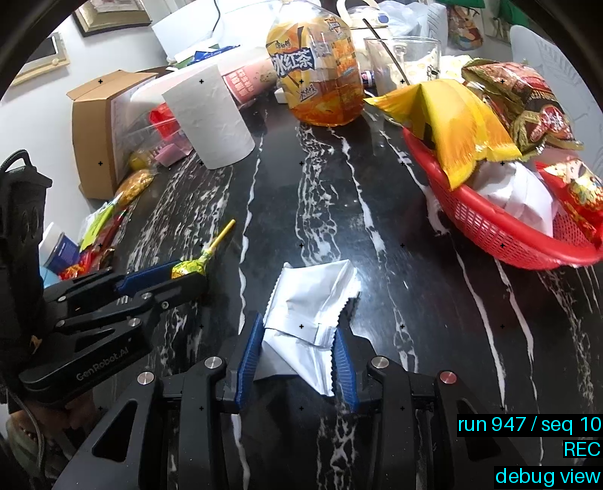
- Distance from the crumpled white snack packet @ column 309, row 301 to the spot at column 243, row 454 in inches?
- Close to 4.0 in.
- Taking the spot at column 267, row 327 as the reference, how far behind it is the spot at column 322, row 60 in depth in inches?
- Something like 2.9 in.
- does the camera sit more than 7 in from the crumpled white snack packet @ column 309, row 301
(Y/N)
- N
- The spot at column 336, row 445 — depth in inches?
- Somewhere near 3.5 in.
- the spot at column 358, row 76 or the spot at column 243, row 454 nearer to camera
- The spot at column 243, row 454 is closest.
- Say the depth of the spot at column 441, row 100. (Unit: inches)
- 2.8 in.
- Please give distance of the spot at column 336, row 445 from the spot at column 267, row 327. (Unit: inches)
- Roughly 2.9 in in a straight line.
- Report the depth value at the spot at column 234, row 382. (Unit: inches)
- It's about 2.7 in away.
